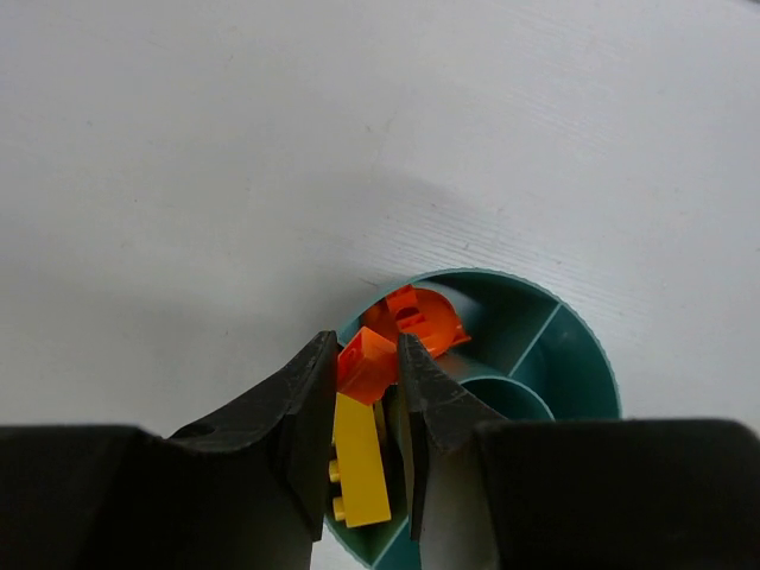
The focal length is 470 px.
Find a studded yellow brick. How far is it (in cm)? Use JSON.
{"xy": [359, 456], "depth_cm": 20.6}
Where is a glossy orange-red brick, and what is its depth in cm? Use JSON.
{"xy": [362, 372], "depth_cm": 14.5}
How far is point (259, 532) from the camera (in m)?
0.06
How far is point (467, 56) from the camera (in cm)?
30.5
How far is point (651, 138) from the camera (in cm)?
32.0
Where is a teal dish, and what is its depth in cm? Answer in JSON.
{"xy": [570, 344], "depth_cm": 22.7}
